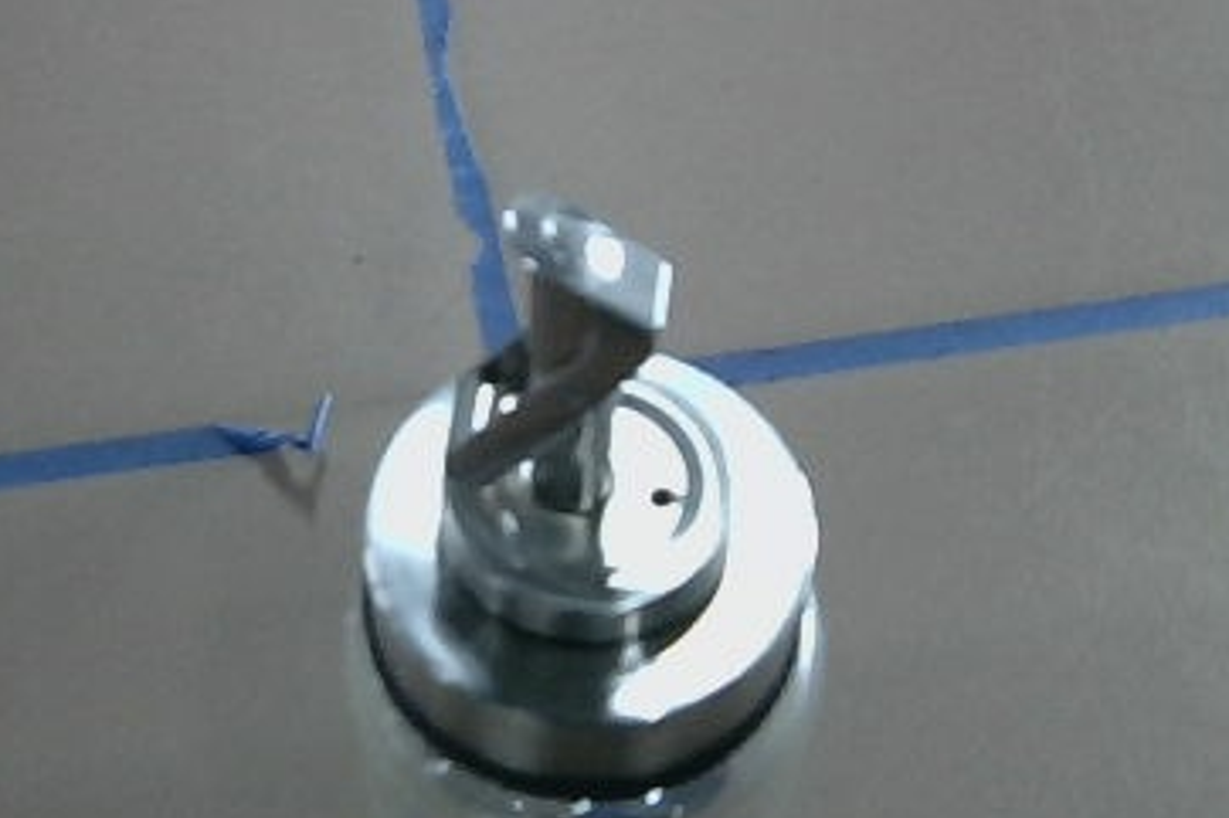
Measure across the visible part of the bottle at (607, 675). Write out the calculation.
Physical size ≈ 5.4 cm
Edges: (351, 675), (816, 675)
Apparent size = 816 - 351 = 465 px
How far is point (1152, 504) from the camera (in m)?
0.373
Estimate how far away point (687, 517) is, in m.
0.168
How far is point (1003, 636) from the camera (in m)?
0.351
